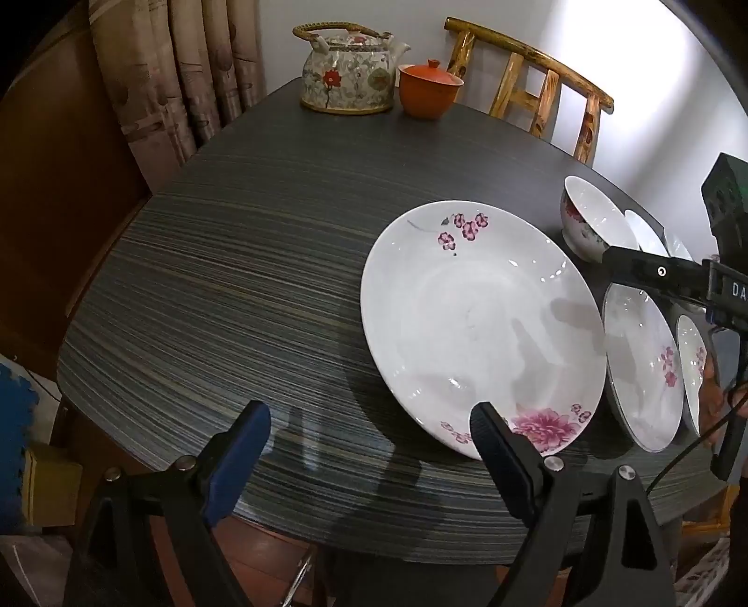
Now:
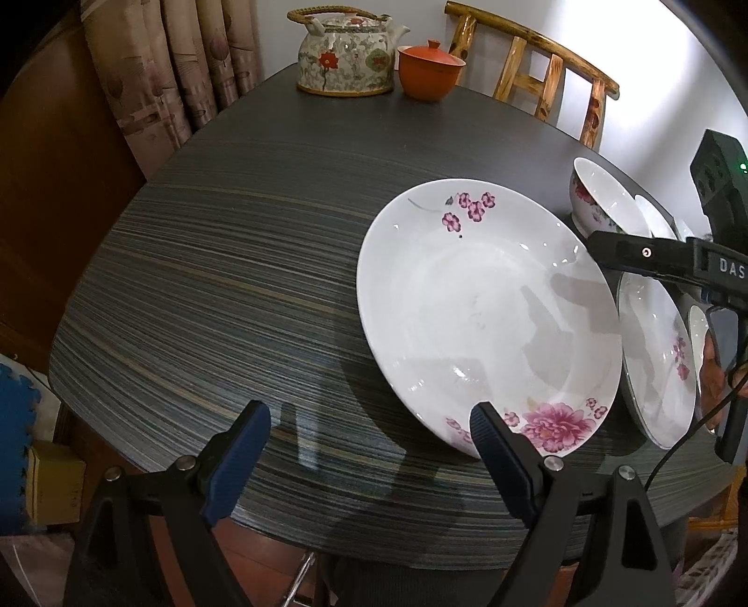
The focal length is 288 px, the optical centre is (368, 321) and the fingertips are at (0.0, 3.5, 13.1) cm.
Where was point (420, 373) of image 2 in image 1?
[418, 381]
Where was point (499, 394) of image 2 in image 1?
[489, 400]
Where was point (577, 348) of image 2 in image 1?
[564, 358]
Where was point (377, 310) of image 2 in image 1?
[379, 322]
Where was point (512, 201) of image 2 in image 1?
[504, 220]
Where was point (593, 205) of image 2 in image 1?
[582, 222]
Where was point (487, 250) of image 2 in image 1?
[480, 266]
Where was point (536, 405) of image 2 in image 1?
[524, 410]
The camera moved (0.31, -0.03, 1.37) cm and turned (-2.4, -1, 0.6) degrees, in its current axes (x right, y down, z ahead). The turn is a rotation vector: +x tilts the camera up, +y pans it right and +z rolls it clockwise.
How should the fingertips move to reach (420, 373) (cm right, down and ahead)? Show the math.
Match in image 1: (418, 381)
Lens distortion: small
Without the rotation = (418, 381) rotated by (2.4, 1, -0.6) degrees = (423, 368)
Shift in y = 368 - 373 = -5 px, too small to triangulate
Depth by eye: about 14.1 cm
Right of the camera = (x - centre x) * depth / focal length = (420 - 368) * 14.1 / 288 = 2.5 cm
Down from the camera = (y - centre y) * depth / focal length = (373 - 321) * 14.1 / 288 = 2.5 cm
From the fingertips = (right, down, depth) - fingertips = (2.5, 2.5, 14.1) - (0.0, 3.5, 13.1) = (2.5, -1.0, 1.0) cm
If I closed now, would that point be between the fingertips? maybe
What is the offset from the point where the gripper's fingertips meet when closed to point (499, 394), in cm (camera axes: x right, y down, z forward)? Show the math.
Match in image 1: (489, 400)
Lens distortion: too large to triangulate
Depth by eye: about 14.8 cm
Right of the camera: about 7.4 cm
Down from the camera: about 4.2 cm
From the fingertips = (right, down, depth) - fingertips = (7.4, 4.2, 14.8) - (0.0, 3.5, 13.1) = (7.4, 0.7, 1.7) cm
If I closed now, would that point be between the fingertips? no
